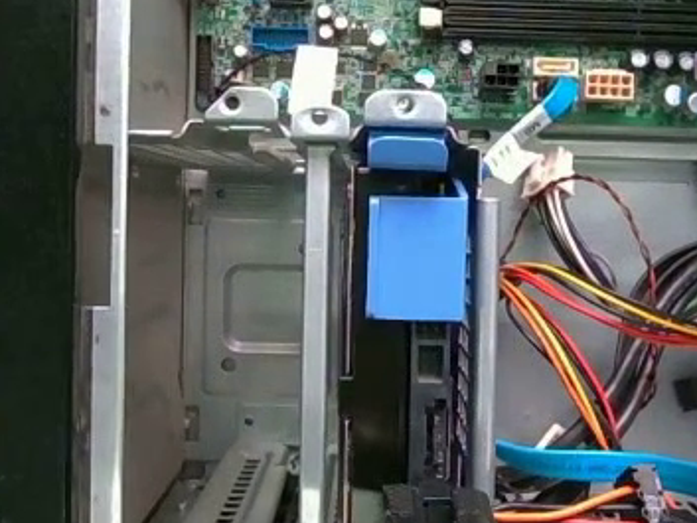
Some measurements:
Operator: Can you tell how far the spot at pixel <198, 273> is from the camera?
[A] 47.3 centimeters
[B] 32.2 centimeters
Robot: [B] 32.2 centimeters
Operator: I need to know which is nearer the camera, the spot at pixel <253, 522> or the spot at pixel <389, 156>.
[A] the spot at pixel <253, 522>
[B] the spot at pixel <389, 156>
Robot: [B] the spot at pixel <389, 156>
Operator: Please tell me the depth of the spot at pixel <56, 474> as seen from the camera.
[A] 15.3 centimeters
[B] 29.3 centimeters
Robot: [A] 15.3 centimeters
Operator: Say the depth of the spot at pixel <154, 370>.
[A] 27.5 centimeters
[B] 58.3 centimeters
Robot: [A] 27.5 centimeters
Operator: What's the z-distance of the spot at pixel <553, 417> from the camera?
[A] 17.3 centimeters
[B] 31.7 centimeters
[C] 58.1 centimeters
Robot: [B] 31.7 centimeters
